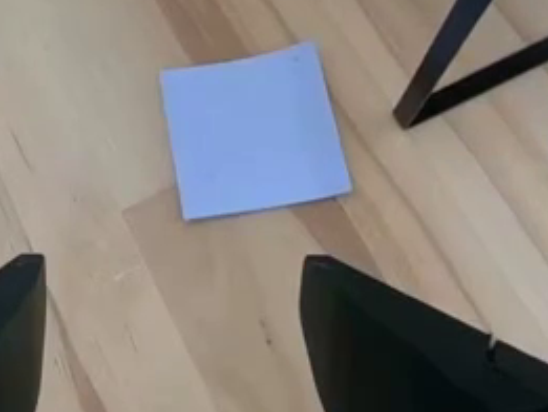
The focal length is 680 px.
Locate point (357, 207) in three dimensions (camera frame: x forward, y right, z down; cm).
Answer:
(33.0, 3.6, 0.0)

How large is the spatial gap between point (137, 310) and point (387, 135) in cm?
14.3

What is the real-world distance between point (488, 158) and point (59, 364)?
0.714ft

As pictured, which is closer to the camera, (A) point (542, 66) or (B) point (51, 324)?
(B) point (51, 324)

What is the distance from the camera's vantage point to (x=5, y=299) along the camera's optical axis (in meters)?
0.082

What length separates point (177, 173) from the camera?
32.5 cm

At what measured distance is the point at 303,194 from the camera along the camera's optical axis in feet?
1.074

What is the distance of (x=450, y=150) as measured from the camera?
0.340 meters

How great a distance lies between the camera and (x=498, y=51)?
35.6 cm

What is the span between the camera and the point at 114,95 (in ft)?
1.098

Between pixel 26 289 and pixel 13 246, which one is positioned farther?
pixel 13 246

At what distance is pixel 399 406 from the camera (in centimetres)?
8.4

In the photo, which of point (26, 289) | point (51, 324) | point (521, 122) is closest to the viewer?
point (26, 289)

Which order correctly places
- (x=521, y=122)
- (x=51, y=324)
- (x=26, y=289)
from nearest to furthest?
1. (x=26, y=289)
2. (x=51, y=324)
3. (x=521, y=122)

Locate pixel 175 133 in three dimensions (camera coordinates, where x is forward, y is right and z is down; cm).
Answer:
(33.0, -4.9, -3.5)

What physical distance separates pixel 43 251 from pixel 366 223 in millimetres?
151

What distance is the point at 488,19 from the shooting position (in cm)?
35.9

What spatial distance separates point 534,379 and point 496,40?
30.9 centimetres

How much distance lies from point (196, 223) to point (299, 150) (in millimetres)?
60

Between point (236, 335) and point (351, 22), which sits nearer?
point (236, 335)

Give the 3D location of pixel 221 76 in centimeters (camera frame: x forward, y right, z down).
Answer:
(33.9, -2.7, -6.4)

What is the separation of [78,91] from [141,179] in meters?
0.058

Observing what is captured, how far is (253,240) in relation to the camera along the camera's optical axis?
322 millimetres
